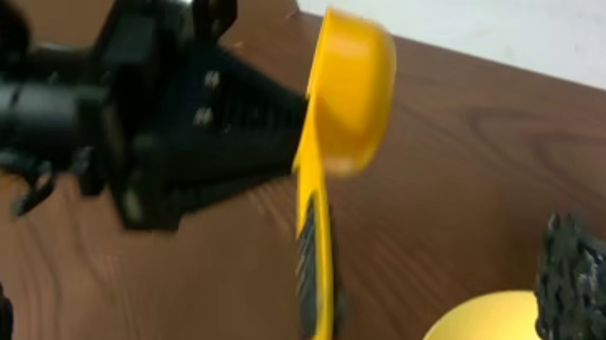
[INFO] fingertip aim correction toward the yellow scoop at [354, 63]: right: 34 mm, up: 8 mm
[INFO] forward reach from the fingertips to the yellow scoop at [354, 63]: 97 mm
